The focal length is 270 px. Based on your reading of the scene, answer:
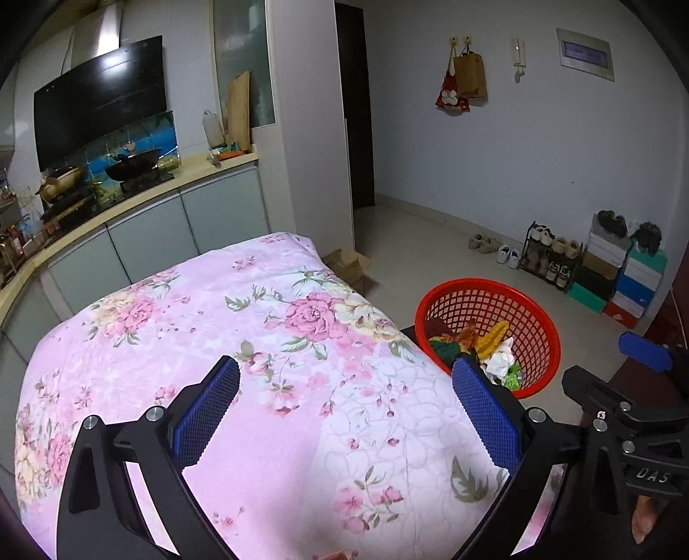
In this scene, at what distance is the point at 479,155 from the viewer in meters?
1.57

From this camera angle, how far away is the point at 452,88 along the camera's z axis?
4.393 feet

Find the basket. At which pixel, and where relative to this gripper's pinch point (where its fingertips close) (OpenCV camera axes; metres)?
(535,310), offset (0.280, 0.000, 0.180)

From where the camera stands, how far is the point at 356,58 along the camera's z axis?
1.65 m

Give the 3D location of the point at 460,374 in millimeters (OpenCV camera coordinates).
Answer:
(49, 37, 100)

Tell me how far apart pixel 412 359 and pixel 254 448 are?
170 millimetres

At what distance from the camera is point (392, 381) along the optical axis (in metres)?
0.23

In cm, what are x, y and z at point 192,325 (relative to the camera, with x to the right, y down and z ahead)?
(-20.2, 5.3, 31.1)

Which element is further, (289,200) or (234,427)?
(289,200)

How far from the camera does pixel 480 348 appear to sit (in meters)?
0.33

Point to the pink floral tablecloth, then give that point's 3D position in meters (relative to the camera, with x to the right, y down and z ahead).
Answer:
[259, 328], at (-0.101, 0.050, 0.302)

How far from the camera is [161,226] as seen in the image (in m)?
0.92

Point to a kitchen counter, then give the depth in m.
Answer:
(129, 202), 0.773 m

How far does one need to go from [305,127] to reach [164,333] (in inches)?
35.76

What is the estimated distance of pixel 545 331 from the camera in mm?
287

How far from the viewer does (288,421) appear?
209mm

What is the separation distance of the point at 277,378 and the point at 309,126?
97.5 cm

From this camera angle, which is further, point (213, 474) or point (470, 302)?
point (470, 302)

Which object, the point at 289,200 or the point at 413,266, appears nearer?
the point at 289,200

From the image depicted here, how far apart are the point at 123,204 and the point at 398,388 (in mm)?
1158
